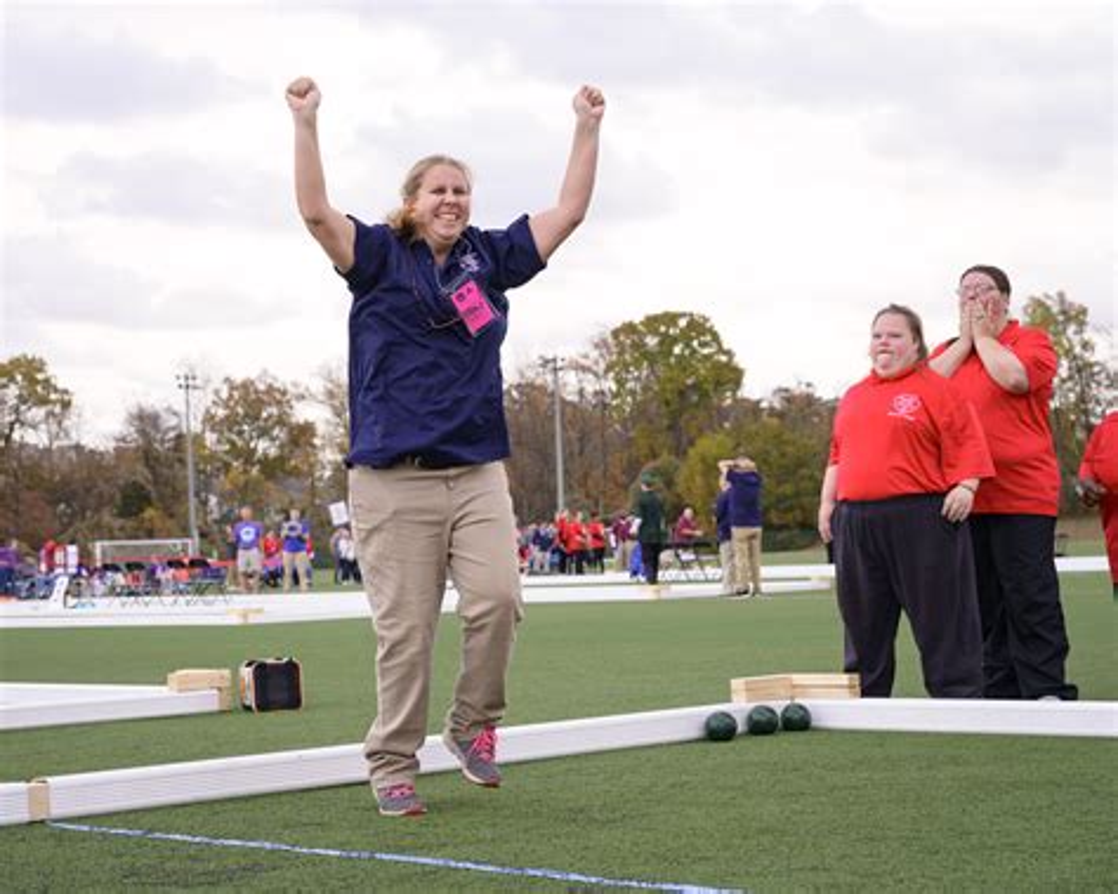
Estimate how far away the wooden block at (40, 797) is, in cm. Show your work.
Opposite edges: (38, 778), (40, 821)
Physical span ≈ 13.6 cm
Span in pixels = √((40 - 38)² + (821 - 778)²) = 43 px
Focal length ≈ 1900 px
Depth = focal length × physical span / span in pixels = 1900 × 13.6 / 43 = 600.9 cm
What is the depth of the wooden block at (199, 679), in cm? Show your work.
Opposite edges: (166, 679), (232, 679)
Physical span ≈ 35.5 cm
Span in pixels = 232 - 166 = 66 px
Depth = focal length × physical span / span in pixels = 1900 × 35.5 / 66 = 1022.0 cm
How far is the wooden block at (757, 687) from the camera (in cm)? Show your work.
Opposite edges: (730, 691), (791, 687)
Physical span ≈ 27.2 cm
Span in pixels = √((791 - 730)² + (691 - 687)²) = 61 px
Depth = focal length × physical span / span in pixels = 1900 × 27.2 / 61 = 847.2 cm
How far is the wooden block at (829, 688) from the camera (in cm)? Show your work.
Opposite edges: (791, 686), (859, 686)
Physical span ≈ 29.9 cm
Span in pixels = 859 - 791 = 68 px
Depth = focal length × physical span / span in pixels = 1900 × 29.9 / 68 = 835.4 cm
